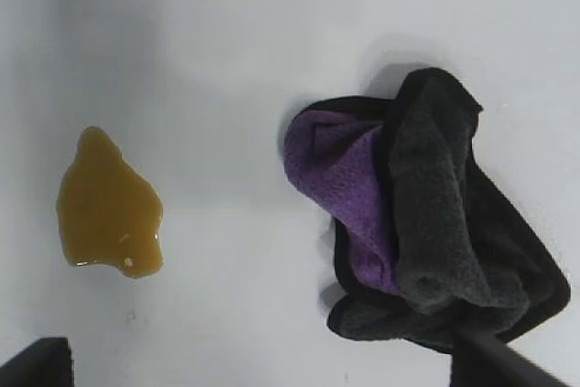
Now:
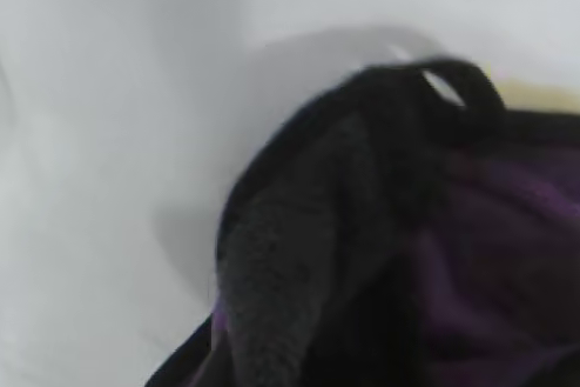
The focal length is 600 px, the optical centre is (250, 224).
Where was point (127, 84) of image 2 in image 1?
out of view
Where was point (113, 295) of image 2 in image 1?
out of view
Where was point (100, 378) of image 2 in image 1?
out of view
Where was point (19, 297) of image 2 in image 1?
out of view
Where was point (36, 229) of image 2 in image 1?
out of view
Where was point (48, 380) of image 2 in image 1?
out of view
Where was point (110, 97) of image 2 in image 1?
out of view
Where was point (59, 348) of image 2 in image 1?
out of view
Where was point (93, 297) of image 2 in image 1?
out of view
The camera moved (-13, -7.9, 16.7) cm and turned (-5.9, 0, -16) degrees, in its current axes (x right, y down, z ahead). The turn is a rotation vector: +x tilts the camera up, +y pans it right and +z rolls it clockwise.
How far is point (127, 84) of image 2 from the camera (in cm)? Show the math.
In image 1: out of view, so can't triangulate
Depth ≈ 16.4 cm
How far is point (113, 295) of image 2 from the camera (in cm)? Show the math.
In image 1: out of view, so can't triangulate
Depth ≈ 17.6 cm
